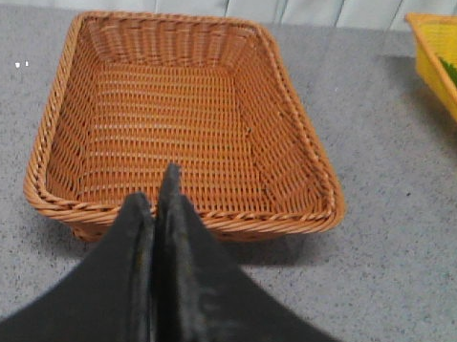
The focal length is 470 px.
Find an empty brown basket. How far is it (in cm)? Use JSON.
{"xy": [52, 133], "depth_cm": 39.4}
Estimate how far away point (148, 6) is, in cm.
74.8
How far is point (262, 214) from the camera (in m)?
0.341
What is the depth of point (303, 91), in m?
0.611
